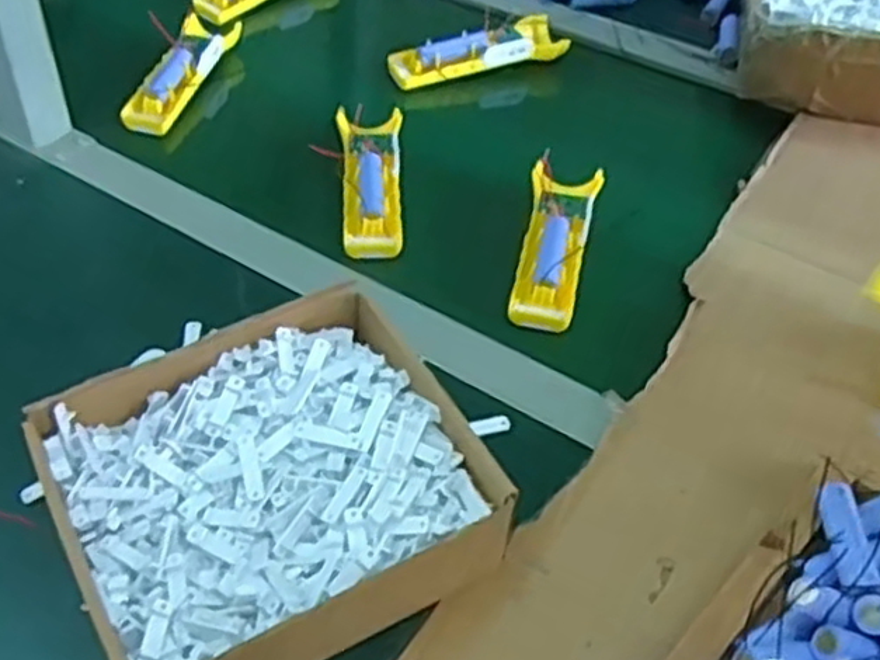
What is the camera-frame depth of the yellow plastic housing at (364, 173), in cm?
72.8
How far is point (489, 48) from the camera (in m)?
0.843
